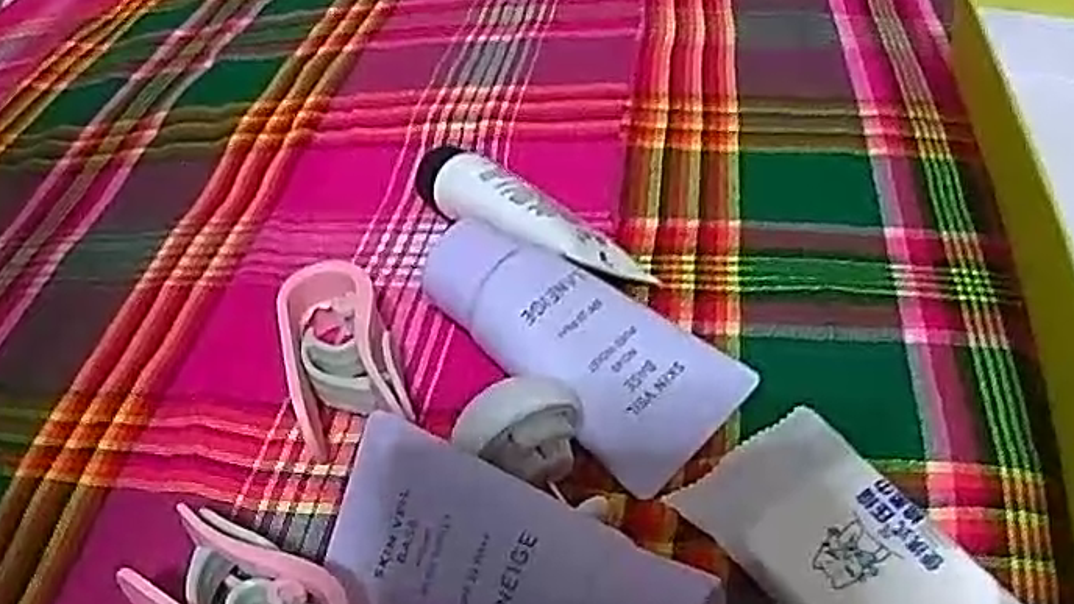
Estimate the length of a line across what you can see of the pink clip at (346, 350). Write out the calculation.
True span ≈ 2.2 cm
Edge pixels: (285, 372), (387, 336)
Apparent span = √((387 - 285)² + (372 - 336)²) = 108 px
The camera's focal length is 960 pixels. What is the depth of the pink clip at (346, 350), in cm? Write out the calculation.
Depth = focal length × true span / apparent span = 960 × 2.2 / 108 = 19.6 cm
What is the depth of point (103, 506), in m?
0.201
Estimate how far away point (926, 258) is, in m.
0.202
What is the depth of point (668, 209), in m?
0.233
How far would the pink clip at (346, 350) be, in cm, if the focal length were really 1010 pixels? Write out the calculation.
Depth = focal length × true span / apparent span = 1010 × 2.2 / 108 = 20.6 cm
